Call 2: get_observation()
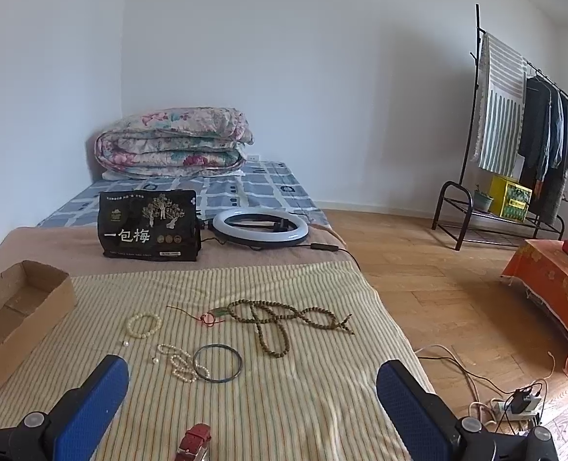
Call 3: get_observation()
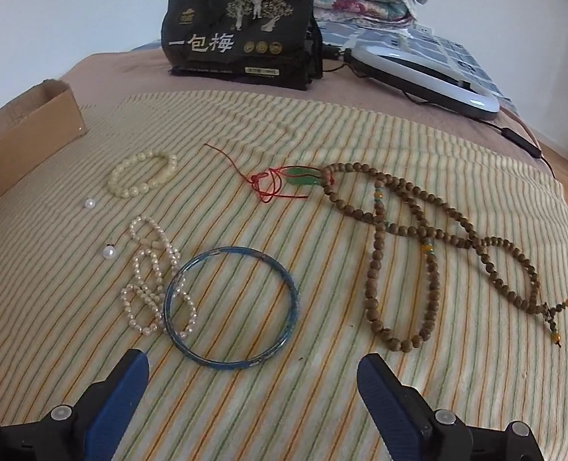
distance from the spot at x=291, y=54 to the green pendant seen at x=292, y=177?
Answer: I get 20.4 cm.
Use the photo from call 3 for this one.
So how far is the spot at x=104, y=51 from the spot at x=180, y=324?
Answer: It's about 85.7 cm.
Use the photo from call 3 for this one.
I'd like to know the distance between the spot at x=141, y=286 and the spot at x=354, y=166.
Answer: Looks like 17.1 cm.
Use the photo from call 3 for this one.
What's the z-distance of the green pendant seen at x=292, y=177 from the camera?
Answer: The depth is 21.8 cm.
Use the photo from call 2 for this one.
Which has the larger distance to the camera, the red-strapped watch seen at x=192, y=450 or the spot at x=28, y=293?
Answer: The spot at x=28, y=293 is further away.
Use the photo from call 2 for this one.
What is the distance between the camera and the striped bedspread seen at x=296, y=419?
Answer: I'd say 31.0 cm.
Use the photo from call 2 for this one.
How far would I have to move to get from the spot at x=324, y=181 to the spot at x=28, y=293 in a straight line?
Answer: approx 179.9 cm
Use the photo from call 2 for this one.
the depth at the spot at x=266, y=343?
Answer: 42.8 cm, roughly.
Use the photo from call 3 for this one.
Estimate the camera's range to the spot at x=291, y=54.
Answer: Looks like 32.0 cm.
